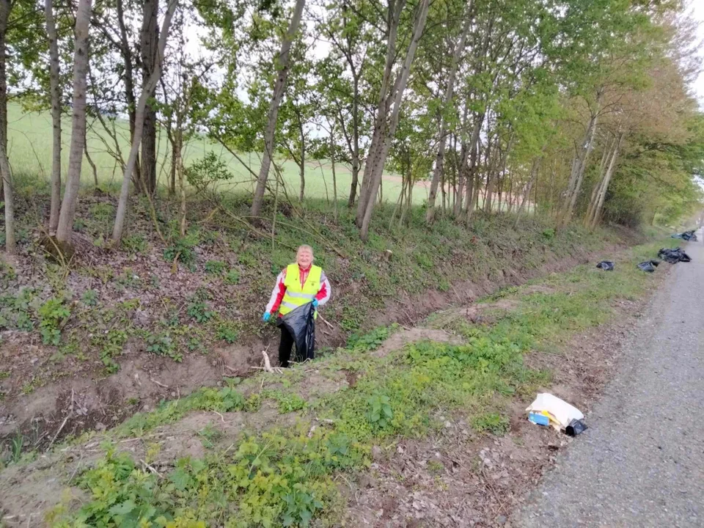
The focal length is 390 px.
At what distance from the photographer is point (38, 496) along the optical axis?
8.55 ft

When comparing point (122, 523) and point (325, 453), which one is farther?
point (325, 453)

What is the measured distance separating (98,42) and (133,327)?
506 cm

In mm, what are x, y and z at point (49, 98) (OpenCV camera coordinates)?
(-5185, -2834, 6703)

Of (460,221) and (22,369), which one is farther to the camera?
(460,221)

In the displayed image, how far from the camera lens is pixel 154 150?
7801 millimetres

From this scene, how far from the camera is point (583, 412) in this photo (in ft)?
14.6

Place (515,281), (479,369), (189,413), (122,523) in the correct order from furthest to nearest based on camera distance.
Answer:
(515,281) → (479,369) → (189,413) → (122,523)

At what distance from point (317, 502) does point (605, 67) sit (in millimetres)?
17114

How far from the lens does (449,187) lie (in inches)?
576

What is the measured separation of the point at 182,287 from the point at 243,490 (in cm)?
418

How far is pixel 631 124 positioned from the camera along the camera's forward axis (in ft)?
63.4

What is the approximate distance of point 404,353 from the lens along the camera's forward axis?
531cm

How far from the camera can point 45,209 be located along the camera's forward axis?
6180 mm

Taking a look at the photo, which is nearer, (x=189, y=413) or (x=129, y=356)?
(x=189, y=413)

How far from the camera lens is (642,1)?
13055 mm

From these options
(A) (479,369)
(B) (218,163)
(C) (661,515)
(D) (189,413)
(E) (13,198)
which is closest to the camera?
(C) (661,515)

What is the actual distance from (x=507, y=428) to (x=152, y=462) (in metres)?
3.29

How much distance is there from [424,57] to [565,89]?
6.53m

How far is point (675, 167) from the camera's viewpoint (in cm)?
2344

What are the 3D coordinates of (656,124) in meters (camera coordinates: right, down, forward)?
(14.06, -6.45, 18.05)

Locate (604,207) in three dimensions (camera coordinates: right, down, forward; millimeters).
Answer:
(18845, -4239, 29172)

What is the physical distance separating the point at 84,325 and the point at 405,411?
4.25 metres
